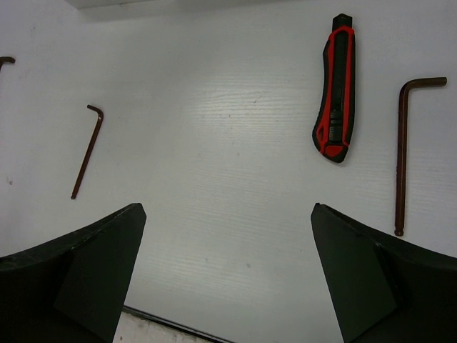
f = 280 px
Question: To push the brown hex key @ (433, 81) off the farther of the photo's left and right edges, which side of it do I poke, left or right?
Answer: right

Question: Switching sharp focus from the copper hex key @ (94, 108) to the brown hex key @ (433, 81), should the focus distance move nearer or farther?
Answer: nearer

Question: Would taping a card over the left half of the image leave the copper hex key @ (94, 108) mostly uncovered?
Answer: no

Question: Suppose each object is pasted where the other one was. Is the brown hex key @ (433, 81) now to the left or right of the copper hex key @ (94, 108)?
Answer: left

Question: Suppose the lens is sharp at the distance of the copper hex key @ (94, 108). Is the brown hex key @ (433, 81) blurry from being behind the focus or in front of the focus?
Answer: in front of the focus

